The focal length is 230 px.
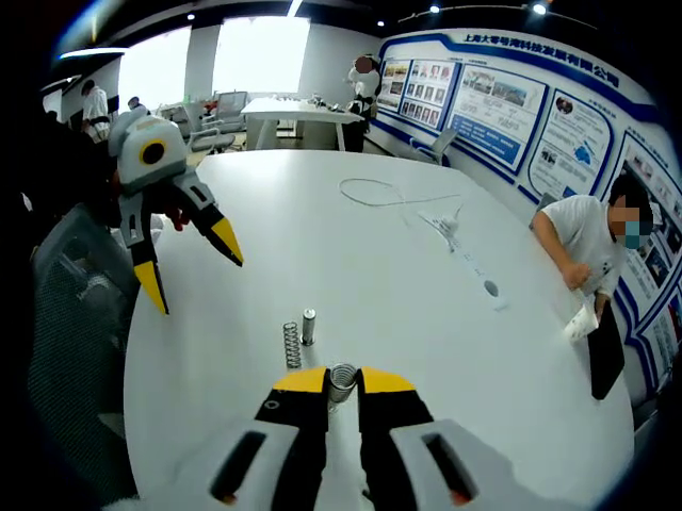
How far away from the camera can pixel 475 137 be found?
74.18 inches

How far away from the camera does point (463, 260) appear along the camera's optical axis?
41.4 centimetres

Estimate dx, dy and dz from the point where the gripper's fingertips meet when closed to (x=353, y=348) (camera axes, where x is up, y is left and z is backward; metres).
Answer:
(-0.037, -0.006, -0.120)

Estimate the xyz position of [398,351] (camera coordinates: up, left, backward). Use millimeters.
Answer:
(-108, -64, -251)

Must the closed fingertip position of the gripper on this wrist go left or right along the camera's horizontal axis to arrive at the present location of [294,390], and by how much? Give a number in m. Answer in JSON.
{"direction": "left", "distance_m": 0.024}

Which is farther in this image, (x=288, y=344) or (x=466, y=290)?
(x=466, y=290)

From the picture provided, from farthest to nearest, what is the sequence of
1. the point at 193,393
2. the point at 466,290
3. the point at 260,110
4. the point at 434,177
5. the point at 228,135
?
1. the point at 228,135
2. the point at 260,110
3. the point at 434,177
4. the point at 466,290
5. the point at 193,393

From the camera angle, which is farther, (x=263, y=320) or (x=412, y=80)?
(x=412, y=80)

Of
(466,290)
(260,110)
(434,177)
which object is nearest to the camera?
(466,290)

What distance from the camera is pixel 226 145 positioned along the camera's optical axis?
191.3cm

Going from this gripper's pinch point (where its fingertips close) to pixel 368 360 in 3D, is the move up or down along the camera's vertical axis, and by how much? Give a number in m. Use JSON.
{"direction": "down", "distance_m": 0.049}

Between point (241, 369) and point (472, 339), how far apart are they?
307 mm

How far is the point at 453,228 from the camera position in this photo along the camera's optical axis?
444 mm

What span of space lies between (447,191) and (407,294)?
548 mm

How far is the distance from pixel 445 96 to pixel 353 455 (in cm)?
327.9

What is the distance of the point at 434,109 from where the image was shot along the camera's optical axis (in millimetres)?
2334

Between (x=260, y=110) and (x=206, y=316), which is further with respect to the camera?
(x=260, y=110)

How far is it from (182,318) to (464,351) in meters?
0.373

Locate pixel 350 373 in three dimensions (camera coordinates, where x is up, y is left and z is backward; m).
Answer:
(-0.062, -0.003, -0.115)

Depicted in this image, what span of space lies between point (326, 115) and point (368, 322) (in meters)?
2.125

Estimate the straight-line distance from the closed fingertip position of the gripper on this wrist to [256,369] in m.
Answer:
0.135

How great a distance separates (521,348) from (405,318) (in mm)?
231

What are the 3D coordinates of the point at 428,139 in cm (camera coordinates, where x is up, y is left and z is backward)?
(168.3, -114.9, -258.9)

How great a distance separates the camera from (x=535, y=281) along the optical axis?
1.399 ft

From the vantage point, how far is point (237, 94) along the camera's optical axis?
2.275m

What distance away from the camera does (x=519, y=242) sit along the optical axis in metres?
0.562

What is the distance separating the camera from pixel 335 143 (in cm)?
286.8
